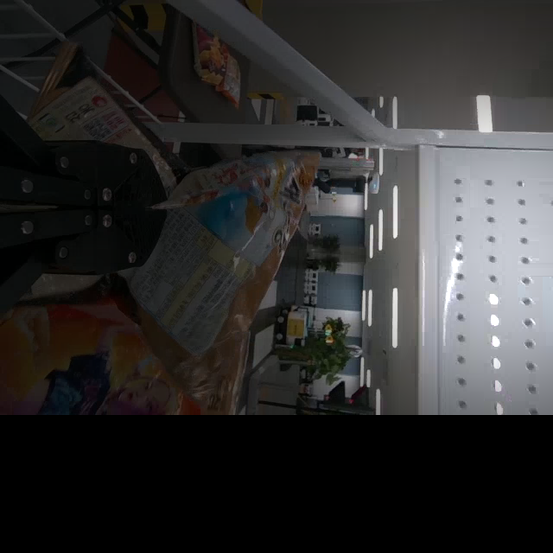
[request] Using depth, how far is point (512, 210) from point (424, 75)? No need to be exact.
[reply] A straight line from point (512, 210) to point (424, 75) would be 2077 mm long.
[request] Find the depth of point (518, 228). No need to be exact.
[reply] Point (518, 228) lies at roughly 274 mm from the camera.
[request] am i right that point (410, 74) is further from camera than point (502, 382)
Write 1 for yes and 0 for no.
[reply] 1
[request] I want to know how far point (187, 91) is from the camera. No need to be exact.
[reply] The range from the camera to point (187, 91) is 1027 mm.
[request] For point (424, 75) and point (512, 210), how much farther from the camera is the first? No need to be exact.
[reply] The difference in camera distance, point (424, 75) minus point (512, 210), is 1789 mm.
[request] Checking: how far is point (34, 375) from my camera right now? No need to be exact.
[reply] Point (34, 375) sits 230 mm from the camera.
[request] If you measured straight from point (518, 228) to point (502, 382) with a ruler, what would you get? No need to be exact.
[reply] A string stretched from point (518, 228) to point (502, 382) would measure 120 mm.
